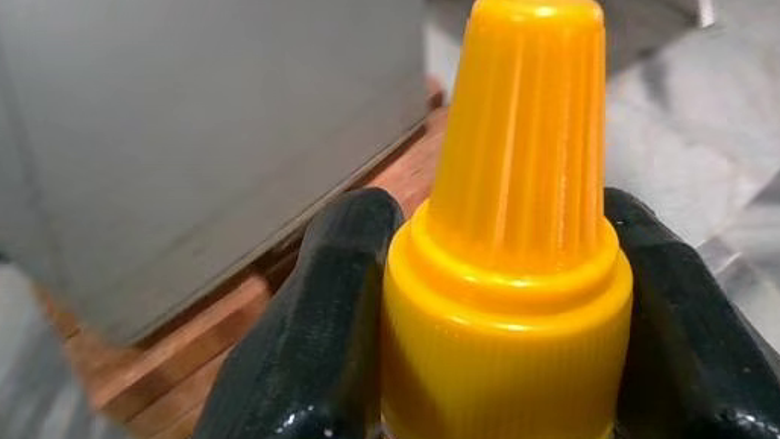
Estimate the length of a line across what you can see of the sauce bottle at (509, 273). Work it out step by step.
True span ≈ 2.7 cm
Endpoints: (386, 270), (630, 277)
Span in pixels = √((630 − 386)² + (277 − 270)²) = 244 px
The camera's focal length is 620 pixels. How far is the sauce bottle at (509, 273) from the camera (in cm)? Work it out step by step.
Distance = focal length × true span / span in pixels = 620 × 2.7 / 244 = 6.9 cm
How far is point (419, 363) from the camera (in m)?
0.067
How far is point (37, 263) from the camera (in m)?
0.507
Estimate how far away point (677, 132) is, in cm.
106.5
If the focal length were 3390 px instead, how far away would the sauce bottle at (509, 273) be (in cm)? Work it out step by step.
Distance = focal length × true span / span in pixels = 3390 × 2.7 / 244 = 37.5 cm
